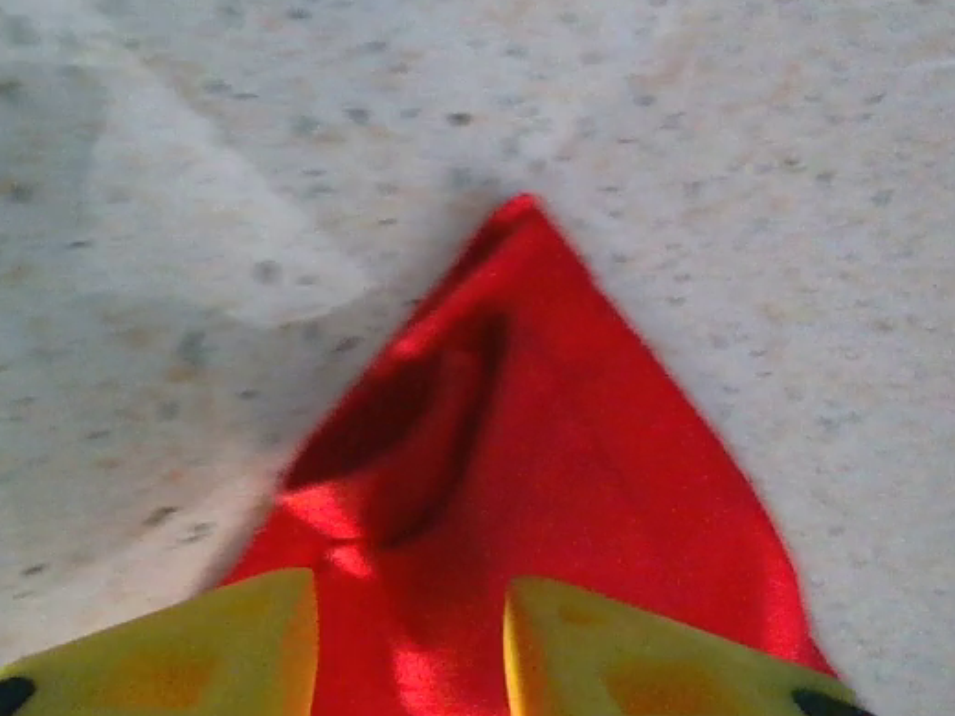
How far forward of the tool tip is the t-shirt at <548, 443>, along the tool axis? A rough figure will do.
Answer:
5 cm
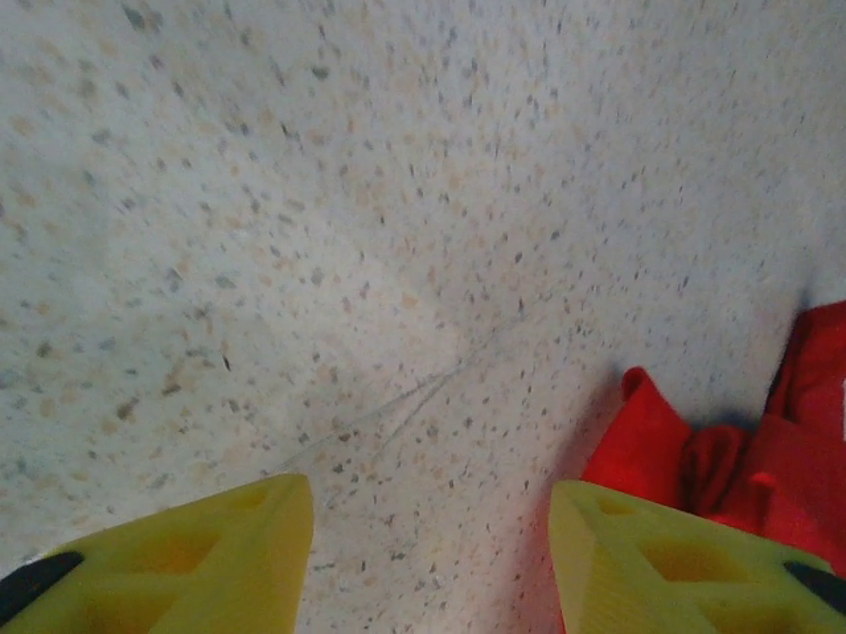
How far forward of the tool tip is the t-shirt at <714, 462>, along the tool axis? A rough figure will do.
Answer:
10 cm
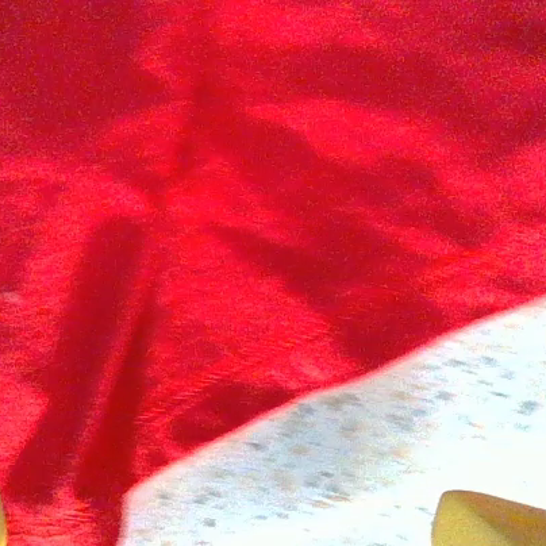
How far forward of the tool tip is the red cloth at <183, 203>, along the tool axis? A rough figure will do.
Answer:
7 cm
